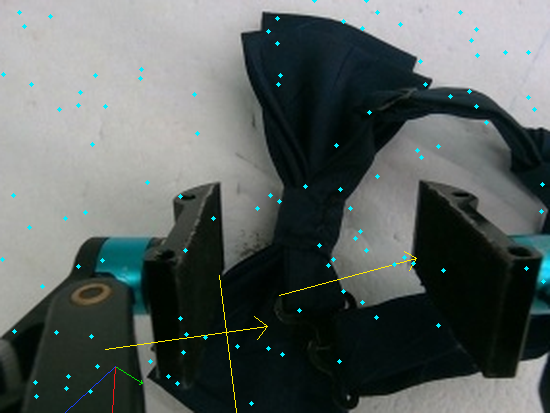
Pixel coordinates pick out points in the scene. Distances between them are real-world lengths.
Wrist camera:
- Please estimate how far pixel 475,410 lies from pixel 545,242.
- The segment joining pixel 475,410 and pixel 545,242 has a length of 6.5 cm.
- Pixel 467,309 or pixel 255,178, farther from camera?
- Comparing pixel 255,178 and pixel 467,309, the more distant object is pixel 255,178.
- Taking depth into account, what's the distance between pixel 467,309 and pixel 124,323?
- As the crow flies, pixel 467,309 to pixel 124,323 is 5.8 cm.
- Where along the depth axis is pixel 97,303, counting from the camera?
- The depth of pixel 97,303 is 6.3 cm.
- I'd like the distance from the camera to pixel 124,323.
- The camera sees pixel 124,323 at a depth of 5.9 cm.
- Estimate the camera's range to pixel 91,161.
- The distance between the camera and pixel 91,161 comes out to 12.7 cm.
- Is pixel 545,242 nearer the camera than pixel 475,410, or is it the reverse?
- Of pixel 545,242 and pixel 475,410, the one in front from the camera's view is pixel 545,242.
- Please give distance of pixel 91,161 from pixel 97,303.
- As the crow flies, pixel 91,161 to pixel 97,303 is 7.6 cm.
